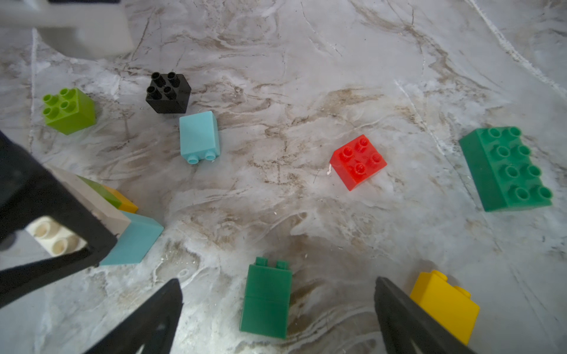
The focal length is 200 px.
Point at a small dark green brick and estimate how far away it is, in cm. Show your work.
Location: (266, 300)
Edge pixels: (245, 294), (290, 300)
Span in the image = √((290 − 245)² + (300 − 294)²) = 45 px
Real span ≈ 3.1 cm
Depth = focal length × real span / span in the image = 200 × 3.1 / 45 = 13.8 cm
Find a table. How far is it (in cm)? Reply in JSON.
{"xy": [306, 76], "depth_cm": 21.9}
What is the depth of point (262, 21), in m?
0.251
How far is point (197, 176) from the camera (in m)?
0.185
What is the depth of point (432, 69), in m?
0.215
